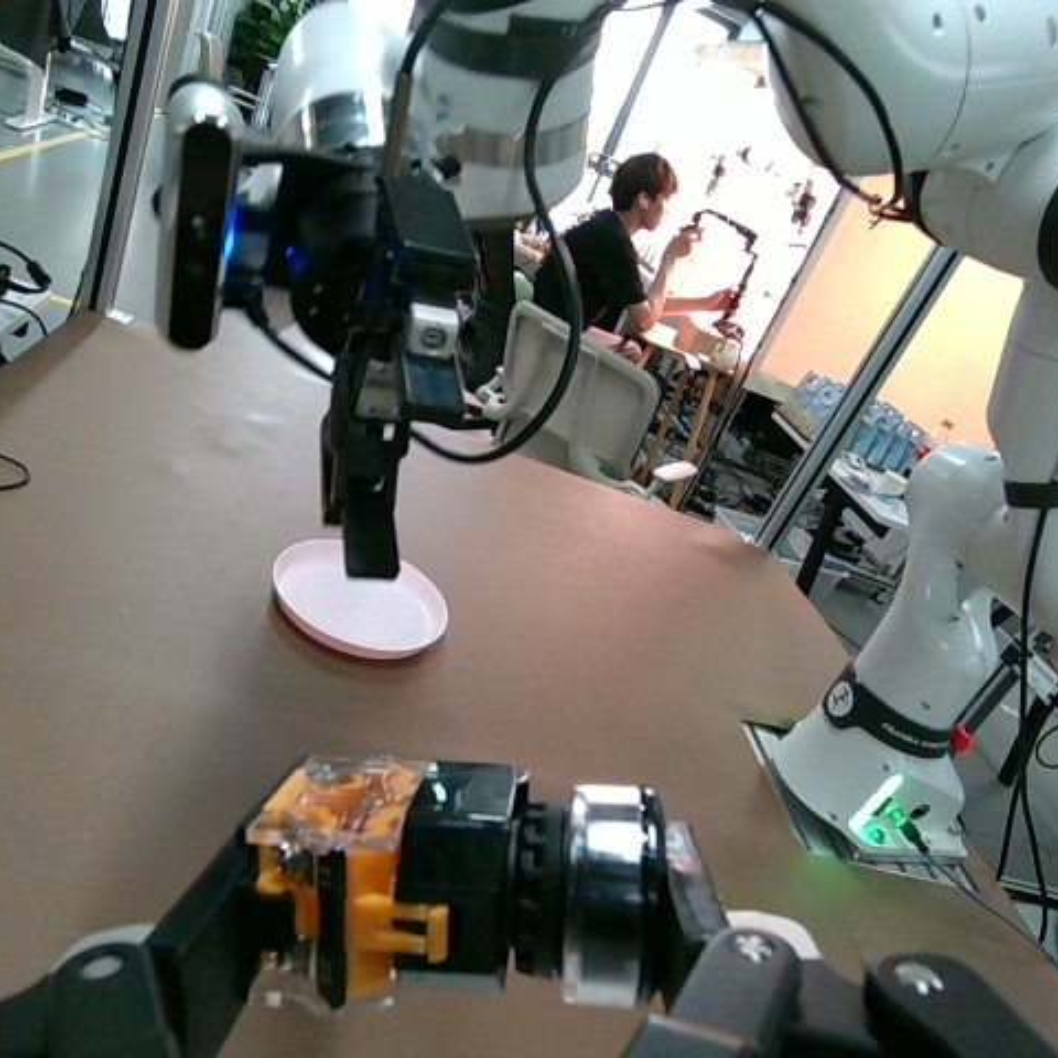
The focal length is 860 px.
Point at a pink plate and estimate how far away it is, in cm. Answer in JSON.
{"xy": [366, 618], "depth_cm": 87.6}
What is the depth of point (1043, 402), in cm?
67.4
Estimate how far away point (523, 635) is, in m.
1.001
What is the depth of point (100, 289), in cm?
128.9
